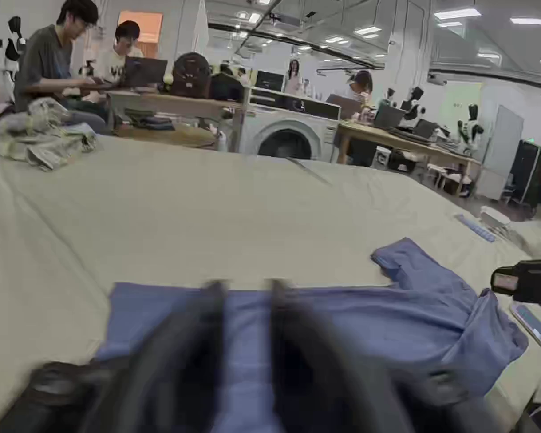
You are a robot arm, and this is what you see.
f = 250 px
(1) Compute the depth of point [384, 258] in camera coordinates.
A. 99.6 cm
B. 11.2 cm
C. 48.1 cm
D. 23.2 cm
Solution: C.
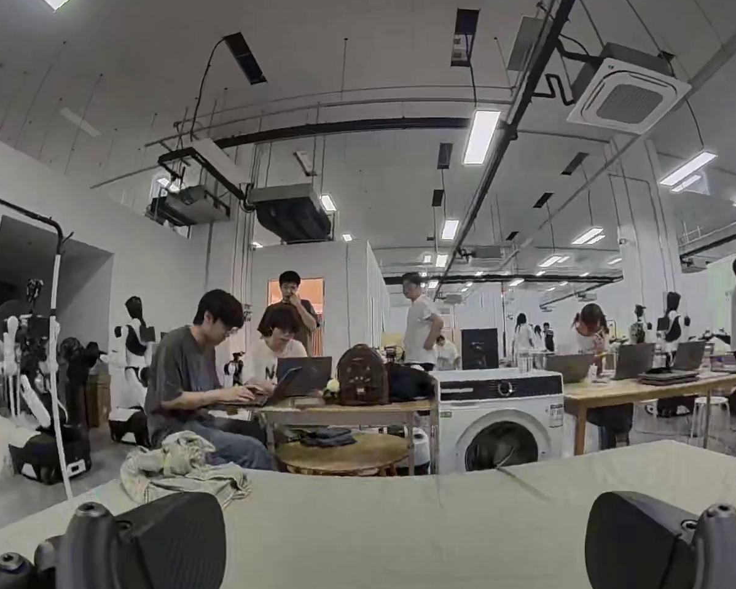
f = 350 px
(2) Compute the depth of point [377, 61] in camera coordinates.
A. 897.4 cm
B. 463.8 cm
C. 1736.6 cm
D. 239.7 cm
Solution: B.
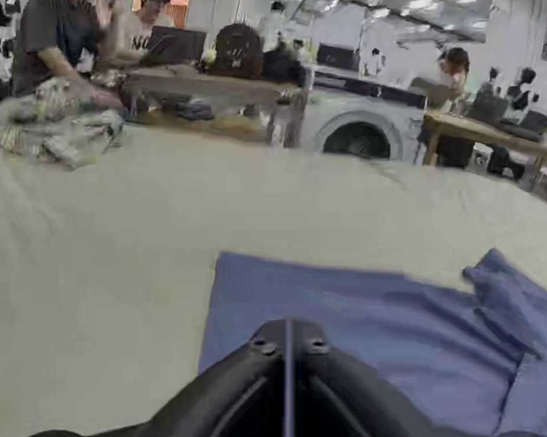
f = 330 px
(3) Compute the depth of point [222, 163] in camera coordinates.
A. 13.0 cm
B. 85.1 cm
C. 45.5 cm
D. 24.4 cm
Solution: B.
